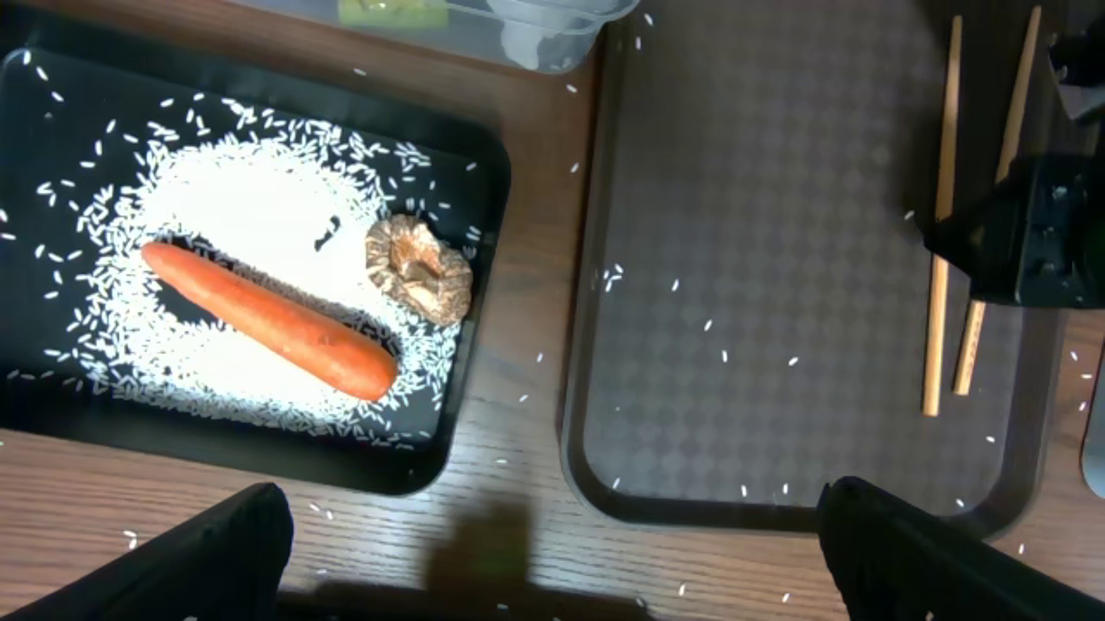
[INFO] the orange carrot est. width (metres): 0.024
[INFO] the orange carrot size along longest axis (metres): 0.136
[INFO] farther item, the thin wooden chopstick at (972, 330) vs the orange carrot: thin wooden chopstick
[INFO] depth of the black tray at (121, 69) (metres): 0.281
